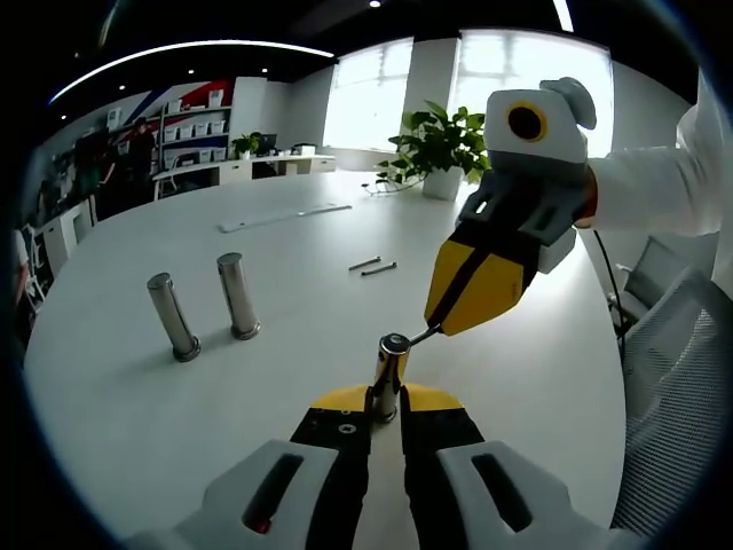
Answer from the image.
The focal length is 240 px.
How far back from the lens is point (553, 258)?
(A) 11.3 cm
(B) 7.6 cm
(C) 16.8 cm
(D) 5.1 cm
A
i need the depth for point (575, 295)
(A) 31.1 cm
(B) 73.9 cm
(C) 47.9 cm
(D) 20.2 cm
A
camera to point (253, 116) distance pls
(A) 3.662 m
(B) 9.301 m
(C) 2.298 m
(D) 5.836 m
A
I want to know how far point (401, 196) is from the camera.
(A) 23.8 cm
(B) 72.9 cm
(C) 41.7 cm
B
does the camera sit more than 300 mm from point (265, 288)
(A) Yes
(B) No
B
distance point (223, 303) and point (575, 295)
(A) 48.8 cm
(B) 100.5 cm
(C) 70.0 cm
A
